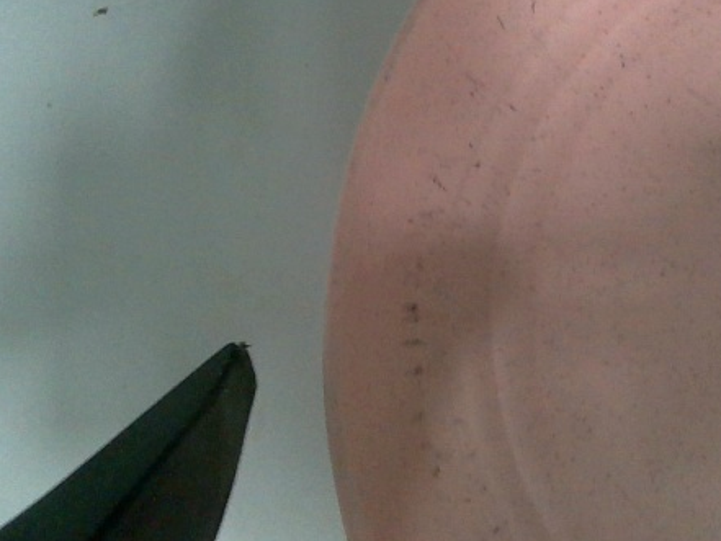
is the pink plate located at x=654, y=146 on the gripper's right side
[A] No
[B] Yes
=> B
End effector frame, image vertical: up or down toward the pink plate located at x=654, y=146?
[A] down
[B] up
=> B
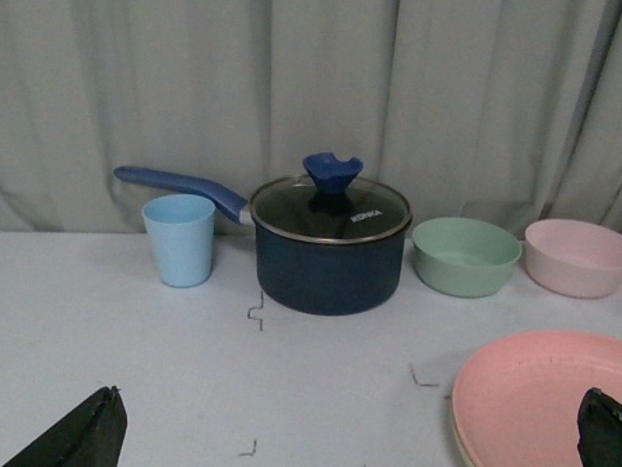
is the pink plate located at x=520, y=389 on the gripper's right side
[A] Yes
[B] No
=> A
